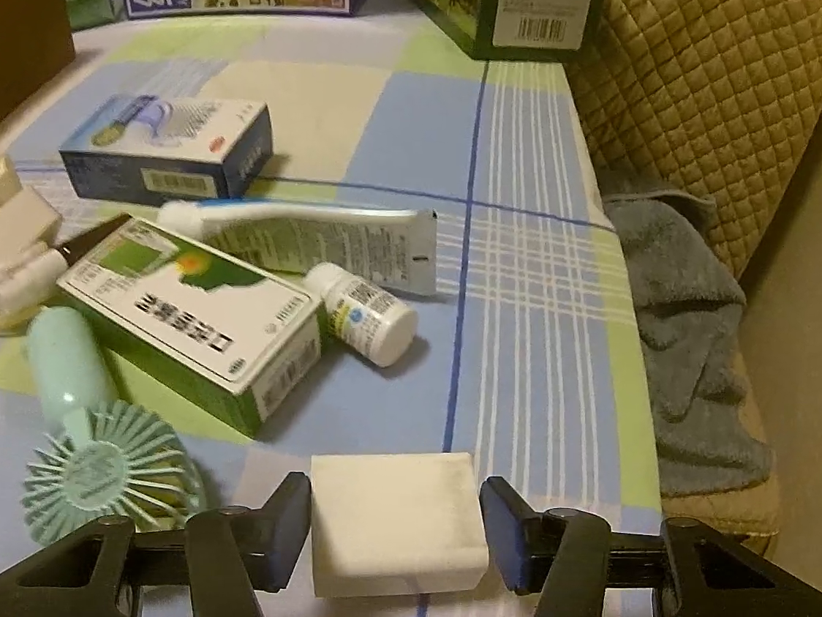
**To tow the white charger block seen at [398, 531] farther from the mint hand fan, which way should the robot drag it, left or right?**
right

**A sideways reach starts at the mint hand fan and ends at the toothpaste tube. Which image direction is that, left or right?**
right

